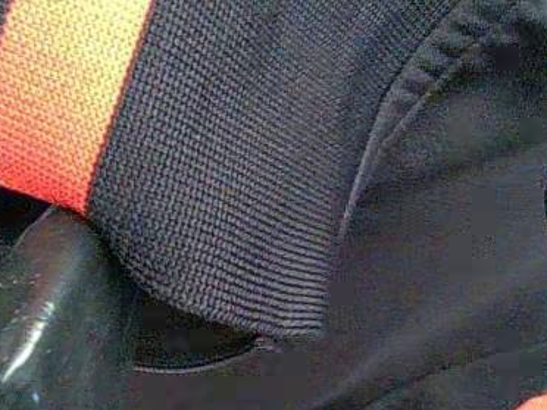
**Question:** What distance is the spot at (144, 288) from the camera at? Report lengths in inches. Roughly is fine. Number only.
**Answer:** 3

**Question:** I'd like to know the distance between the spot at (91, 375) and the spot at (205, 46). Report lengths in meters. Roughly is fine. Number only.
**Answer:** 0.04

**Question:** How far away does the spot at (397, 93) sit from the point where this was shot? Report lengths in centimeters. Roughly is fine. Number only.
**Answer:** 10

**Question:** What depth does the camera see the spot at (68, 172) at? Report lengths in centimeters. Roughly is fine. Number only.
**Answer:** 8

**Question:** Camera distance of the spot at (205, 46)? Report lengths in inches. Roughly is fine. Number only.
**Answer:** 3

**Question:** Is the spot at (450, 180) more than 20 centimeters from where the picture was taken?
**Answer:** no

